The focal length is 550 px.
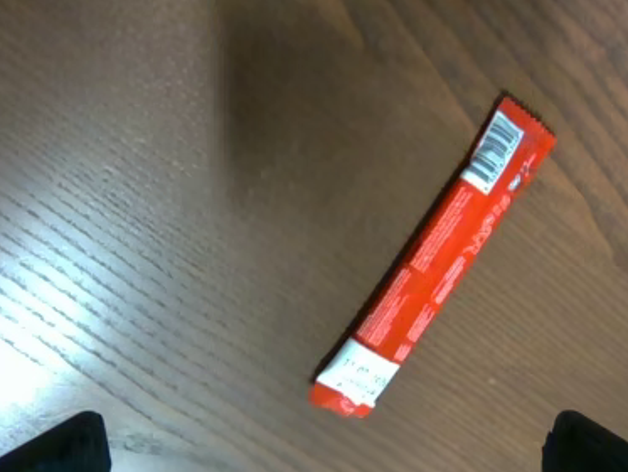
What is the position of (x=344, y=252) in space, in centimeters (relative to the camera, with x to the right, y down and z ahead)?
(1.3, 0.7, 23.7)

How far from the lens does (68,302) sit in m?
0.219

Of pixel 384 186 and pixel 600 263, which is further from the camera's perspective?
pixel 600 263

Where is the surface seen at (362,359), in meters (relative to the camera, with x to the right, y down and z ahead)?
(0.021, 0.054, 0.239)

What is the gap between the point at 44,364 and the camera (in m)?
0.223

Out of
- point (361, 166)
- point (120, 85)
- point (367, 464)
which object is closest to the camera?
point (120, 85)

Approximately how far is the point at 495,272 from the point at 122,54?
0.185 meters

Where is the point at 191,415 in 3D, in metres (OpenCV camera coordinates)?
(-0.054, 0.079, 0.239)

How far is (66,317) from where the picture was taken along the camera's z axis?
0.723ft

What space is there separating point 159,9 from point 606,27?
0.191 m

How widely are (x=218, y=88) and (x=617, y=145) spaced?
18.4 cm

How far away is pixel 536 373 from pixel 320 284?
123 mm

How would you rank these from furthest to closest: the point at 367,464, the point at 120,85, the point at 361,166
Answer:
the point at 367,464 > the point at 361,166 > the point at 120,85

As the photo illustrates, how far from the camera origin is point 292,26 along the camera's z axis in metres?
0.215

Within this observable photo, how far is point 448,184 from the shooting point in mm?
241

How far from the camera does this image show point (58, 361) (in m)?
0.223

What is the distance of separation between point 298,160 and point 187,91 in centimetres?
5.1

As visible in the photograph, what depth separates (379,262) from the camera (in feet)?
0.793

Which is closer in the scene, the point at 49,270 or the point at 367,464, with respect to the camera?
the point at 49,270

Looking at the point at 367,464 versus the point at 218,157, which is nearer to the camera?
the point at 218,157

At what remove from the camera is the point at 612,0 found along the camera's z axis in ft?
0.786

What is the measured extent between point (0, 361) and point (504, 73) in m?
0.241

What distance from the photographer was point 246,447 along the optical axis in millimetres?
248
